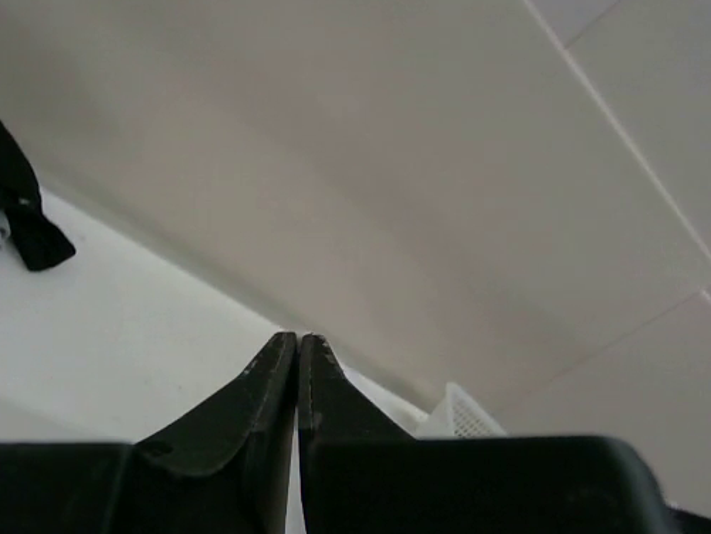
* **depth reading for the spot at (203,419):** 8.5 centimeters
* **depth reading for the spot at (121,246):** 69.7 centimeters
* **depth reading for the spot at (304,139):** 71.2 centimeters
* **depth reading for the spot at (452,378):** 106.0 centimeters
* **depth reading for the spot at (233,57):** 63.5 centimeters
* **depth reading for the spot at (250,402):** 9.2 centimeters
